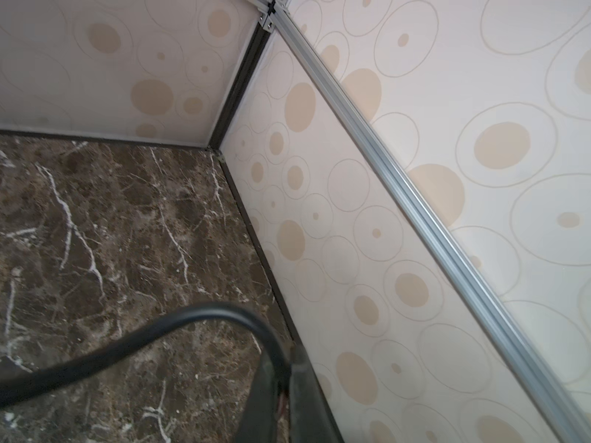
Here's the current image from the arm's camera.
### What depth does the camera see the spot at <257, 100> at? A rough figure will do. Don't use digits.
seven hundred eight millimetres

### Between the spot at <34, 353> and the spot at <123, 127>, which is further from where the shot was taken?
the spot at <123, 127>

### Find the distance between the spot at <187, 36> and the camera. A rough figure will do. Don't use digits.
five hundred seventy-four millimetres

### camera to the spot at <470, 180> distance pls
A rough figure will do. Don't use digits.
three hundred eighty-three millimetres

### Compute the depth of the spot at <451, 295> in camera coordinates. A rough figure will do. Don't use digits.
four hundred nineteen millimetres

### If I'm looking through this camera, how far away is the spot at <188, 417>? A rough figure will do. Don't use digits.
four hundred thirty-three millimetres

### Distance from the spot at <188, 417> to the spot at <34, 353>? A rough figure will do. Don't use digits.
two hundred sixty-one millimetres

